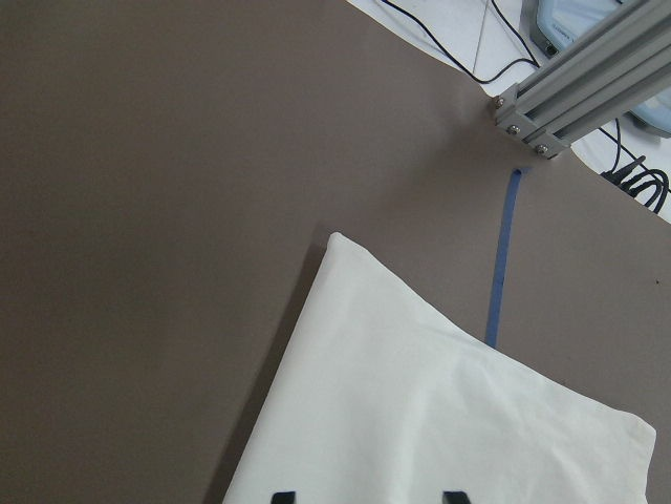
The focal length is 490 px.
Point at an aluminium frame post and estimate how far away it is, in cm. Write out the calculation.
Location: (567, 93)
Edge pixels: (572, 44), (616, 117)
Span in pixels = √((616 − 572)² + (117 − 44)²) = 85 px
Physical span ≈ 6.6 cm
Depth = focal length × physical span / span in pixels = 490 × 6.6 / 85 = 38.0 cm
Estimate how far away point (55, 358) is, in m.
0.222
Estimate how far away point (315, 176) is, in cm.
31.9
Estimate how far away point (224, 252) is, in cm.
27.5
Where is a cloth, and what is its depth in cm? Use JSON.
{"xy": [440, 410], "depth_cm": 30.7}
